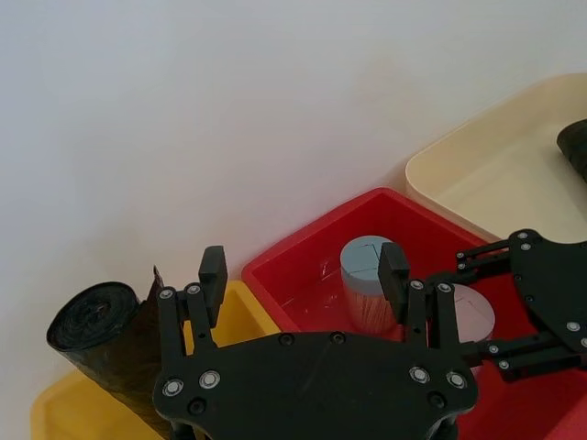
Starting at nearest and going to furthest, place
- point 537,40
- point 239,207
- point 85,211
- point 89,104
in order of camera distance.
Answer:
point 89,104 → point 85,211 → point 239,207 → point 537,40

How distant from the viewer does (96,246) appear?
258 mm

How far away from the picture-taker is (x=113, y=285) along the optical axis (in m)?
0.209

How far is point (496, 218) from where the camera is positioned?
41.5 cm

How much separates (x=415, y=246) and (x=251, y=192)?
6.88 inches

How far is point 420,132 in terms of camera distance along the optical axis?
0.399 m

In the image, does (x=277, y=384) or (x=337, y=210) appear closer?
(x=277, y=384)

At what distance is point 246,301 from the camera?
0.304 m

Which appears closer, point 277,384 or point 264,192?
point 277,384

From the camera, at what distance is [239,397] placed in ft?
0.303

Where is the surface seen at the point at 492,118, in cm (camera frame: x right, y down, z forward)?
(25.0, -13.3, 45.1)

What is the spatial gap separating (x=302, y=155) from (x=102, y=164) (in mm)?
161

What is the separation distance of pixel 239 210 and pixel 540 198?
14.09 inches

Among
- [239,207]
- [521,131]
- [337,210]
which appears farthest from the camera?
[521,131]

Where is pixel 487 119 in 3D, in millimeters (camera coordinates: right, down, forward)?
(240, -130, 445)

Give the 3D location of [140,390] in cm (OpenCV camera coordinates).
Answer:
(-8.6, 9.4, 20.2)

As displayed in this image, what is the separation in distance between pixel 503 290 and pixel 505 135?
27.8 cm

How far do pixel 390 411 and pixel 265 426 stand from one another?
0.100 feet

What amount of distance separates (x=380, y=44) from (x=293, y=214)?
0.172m

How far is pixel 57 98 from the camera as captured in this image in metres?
0.207

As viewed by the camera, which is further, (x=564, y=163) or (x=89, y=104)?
(x=564, y=163)

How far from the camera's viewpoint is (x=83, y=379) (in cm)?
27.9

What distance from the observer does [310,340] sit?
0.107 metres
